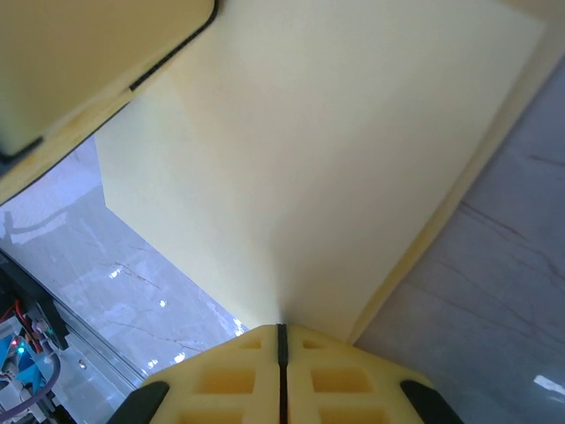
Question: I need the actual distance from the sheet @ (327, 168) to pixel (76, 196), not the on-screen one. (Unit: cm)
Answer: 12.6

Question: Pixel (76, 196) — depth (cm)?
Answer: 14.6

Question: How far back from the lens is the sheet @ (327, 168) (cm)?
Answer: 6.2

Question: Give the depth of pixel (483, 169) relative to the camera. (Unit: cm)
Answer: 4.7

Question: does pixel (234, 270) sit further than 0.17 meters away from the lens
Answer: no

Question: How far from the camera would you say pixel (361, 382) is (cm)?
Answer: 6.7

